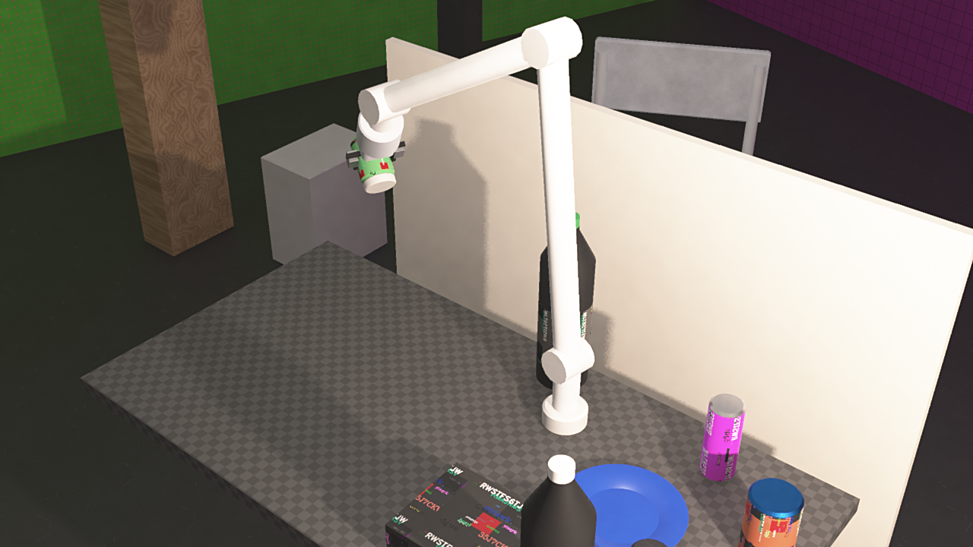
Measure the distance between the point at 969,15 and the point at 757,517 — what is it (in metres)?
3.389

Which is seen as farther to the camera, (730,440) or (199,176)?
(199,176)

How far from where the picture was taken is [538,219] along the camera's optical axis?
82.96 inches

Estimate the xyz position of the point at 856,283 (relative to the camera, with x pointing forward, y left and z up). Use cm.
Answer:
(171.7, -57.4, -1.6)

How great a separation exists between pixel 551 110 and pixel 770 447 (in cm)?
83.2

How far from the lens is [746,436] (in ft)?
6.569

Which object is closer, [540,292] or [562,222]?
[562,222]

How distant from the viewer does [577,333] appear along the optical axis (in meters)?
1.663

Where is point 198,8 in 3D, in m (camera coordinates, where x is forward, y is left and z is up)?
(3.181, 0.829, 0.762)

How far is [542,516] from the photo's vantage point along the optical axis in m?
1.253

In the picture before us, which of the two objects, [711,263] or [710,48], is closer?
[711,263]

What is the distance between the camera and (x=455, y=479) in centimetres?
157.2

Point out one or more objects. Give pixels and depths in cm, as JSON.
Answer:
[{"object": "plate", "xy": [633, 505], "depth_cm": 161.2}]

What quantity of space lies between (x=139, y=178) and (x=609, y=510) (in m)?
2.246

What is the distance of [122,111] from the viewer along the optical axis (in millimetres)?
3261

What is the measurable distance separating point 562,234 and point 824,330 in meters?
0.510

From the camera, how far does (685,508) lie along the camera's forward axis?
159.3 cm

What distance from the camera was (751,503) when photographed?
4.842ft
